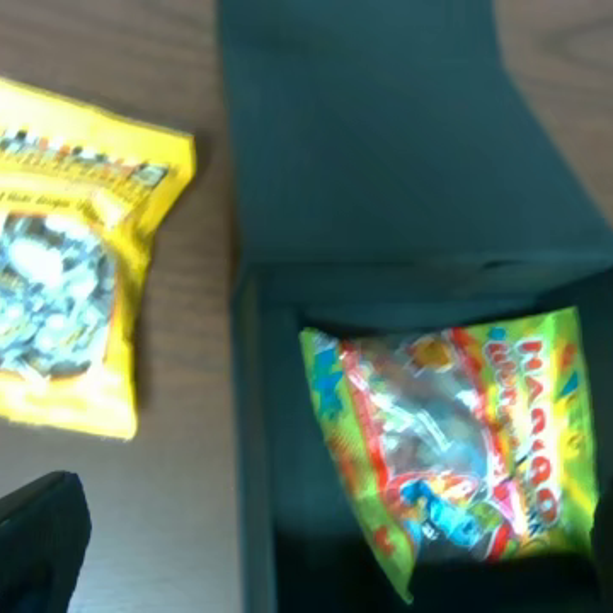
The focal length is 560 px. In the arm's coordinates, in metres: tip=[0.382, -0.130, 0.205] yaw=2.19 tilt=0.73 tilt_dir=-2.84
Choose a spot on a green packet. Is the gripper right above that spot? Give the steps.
Green packet: pixel (452, 407)
Spot straight below the gripper: (225, 455)
Gap right in the picture ~ 0.119 m
Gap up in the picture ~ 0.027 m
Picture right, in the arm's axes = (cos(yaw), sin(yaw)) = (cos(2.19), sin(2.19)) = (-0.580, 0.814)
Picture up, in the arm's axes = (-sin(yaw), cos(yaw)) = (-0.814, -0.580)
Move = gap right * picture right + gap up * picture up = 0.119 * (-0.580, 0.814) + 0.027 * (-0.814, -0.580) = (-0.091, 0.081) m
Target = tip + move = (0.382, -0.130) + (-0.091, 0.081) = (0.291, -0.049) m
Distance to move = sqrt((-0.091)**2 + 0.081**2) = 0.122 m
Lined up (within 0.02 m)? 0.122 >= 0.02, so no
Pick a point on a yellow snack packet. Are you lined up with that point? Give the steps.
Yellow snack packet: pixel (80, 171)
Spot straight below the gripper: (225, 455)
Gap right in the picture ~ -0.080 m
Gap up in the picture ~ 0.134 m
Picture right, in the arm's axes = (cos(yaw), sin(yaw)) = (cos(2.19), sin(2.19)) = (-0.580, 0.814)
Picture up, in the arm's axes = (-sin(yaw), cos(yaw)) = (-0.814, -0.580)
Move = gap right * picture right + gap up * picture up = -0.080 * (-0.580, 0.814) + 0.134 * (-0.814, -0.580) = (-0.063, -0.143) m
Target = tip + move = (0.382, -0.130) + (-0.063, -0.143) = (0.319, -0.273) m
Distance to move = sqrt((-0.063)**2 + (-0.143)**2) = 0.156 m
Lined up (within 0.02 m)? 0.156 >= 0.02, so no
